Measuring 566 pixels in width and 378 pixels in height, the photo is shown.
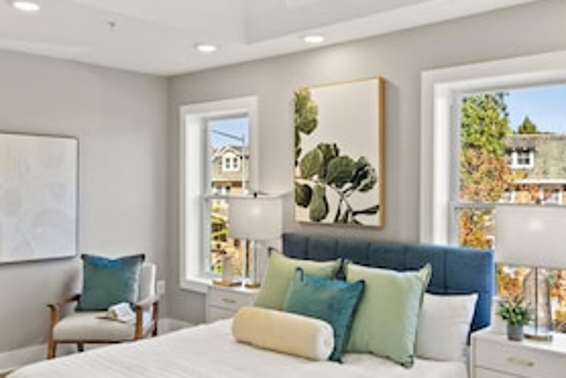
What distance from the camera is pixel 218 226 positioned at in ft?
17.8

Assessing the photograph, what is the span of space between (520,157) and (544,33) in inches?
27.9

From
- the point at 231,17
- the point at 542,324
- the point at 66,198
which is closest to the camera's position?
the point at 542,324

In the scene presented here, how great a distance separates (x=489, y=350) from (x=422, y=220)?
0.96 metres

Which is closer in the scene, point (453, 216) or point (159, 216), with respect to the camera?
point (453, 216)

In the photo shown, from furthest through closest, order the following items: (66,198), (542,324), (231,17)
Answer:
(66,198) → (231,17) → (542,324)

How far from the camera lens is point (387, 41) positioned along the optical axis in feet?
12.9

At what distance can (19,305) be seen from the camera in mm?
4598

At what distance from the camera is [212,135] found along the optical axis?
5.46 metres

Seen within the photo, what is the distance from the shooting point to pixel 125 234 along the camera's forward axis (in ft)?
17.4

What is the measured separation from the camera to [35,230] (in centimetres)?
463

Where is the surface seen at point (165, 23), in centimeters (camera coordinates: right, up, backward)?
(-74, 105, -373)

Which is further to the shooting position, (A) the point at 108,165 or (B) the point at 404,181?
(A) the point at 108,165

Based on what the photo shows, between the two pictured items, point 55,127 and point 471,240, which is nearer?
point 471,240

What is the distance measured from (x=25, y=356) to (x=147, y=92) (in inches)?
97.3

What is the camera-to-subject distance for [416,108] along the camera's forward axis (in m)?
3.80

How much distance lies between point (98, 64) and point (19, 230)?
1.54 meters

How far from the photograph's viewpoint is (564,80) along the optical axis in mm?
3294

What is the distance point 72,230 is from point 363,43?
9.03 ft

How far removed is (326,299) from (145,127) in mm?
2951

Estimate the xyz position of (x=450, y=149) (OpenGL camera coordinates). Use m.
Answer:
(1.06, 0.25, -3.80)

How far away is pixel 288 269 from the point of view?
3.64 metres

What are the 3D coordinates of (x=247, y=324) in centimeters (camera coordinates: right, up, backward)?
(-20, -73, -322)
